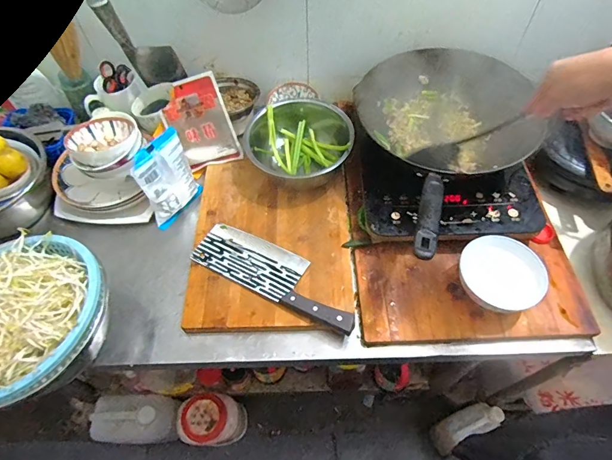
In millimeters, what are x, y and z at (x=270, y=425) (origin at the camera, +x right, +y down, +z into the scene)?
(-116, 641, 1286)

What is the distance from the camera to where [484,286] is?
58.0cm

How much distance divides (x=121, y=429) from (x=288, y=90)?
3.211 feet

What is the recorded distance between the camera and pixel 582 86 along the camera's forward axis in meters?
0.372

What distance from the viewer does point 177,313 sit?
25.55 inches

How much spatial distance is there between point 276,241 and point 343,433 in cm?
90.2

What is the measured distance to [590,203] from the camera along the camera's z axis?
0.765 m

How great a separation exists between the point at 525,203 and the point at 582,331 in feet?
0.721

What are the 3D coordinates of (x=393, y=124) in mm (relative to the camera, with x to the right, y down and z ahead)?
(171, -207, 767)

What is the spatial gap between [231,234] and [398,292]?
0.311 metres

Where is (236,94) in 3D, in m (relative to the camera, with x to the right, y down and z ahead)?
(-0.154, -0.300, 0.868)

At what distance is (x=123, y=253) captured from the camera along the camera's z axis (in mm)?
722

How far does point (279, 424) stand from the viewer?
1.280 meters

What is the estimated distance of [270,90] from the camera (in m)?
0.904

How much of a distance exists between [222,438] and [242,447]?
0.832ft

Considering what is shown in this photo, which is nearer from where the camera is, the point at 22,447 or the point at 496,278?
the point at 496,278

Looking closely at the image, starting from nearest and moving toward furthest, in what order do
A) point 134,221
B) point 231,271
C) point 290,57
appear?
point 231,271
point 134,221
point 290,57

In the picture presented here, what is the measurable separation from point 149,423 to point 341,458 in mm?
602

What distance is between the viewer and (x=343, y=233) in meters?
0.715

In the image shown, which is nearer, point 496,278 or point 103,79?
point 496,278

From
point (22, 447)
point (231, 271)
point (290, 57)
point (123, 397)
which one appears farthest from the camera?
point (22, 447)

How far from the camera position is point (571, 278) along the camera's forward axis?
25.86 inches

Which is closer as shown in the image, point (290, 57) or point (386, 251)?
point (386, 251)
